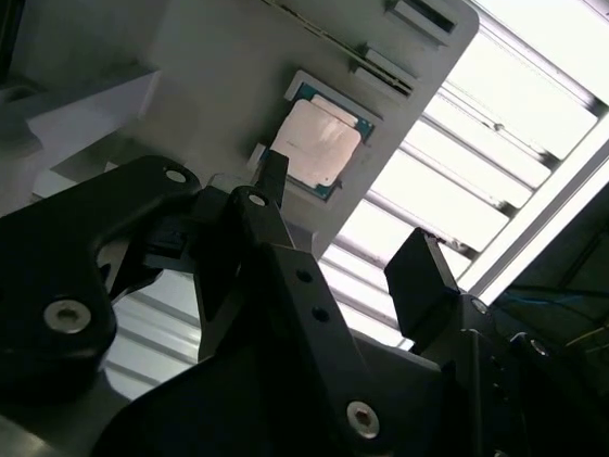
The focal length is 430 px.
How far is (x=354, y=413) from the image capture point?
0.201 feet

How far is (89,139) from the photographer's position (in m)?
0.196

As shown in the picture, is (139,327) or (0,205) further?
(139,327)

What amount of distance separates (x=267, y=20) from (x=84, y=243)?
0.196m

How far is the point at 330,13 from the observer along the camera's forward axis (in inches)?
9.04

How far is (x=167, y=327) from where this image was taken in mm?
340

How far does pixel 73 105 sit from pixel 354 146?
143 millimetres

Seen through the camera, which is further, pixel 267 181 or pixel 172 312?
pixel 172 312

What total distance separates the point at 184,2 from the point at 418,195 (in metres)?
0.179

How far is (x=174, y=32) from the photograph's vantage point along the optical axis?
237 mm

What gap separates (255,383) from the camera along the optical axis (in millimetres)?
71

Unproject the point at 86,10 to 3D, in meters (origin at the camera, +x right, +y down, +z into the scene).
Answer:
(-0.118, -0.118, 0.234)

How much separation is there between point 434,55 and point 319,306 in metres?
0.204

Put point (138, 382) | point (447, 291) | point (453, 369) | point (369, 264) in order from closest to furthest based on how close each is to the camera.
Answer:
point (453, 369), point (447, 291), point (369, 264), point (138, 382)

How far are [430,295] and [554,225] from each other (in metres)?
0.211

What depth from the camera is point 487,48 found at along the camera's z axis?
24.1cm

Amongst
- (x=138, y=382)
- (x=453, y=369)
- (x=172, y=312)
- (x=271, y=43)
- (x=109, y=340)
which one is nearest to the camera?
(x=109, y=340)

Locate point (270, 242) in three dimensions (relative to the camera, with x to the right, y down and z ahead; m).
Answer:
(-0.007, 0.003, 0.096)

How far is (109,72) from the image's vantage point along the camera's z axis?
0.248 metres

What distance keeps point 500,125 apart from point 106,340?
0.262m

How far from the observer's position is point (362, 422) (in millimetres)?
61

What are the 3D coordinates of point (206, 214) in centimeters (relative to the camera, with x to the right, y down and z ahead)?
(-2.4, -0.3, 10.8)

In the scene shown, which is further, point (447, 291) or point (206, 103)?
point (206, 103)
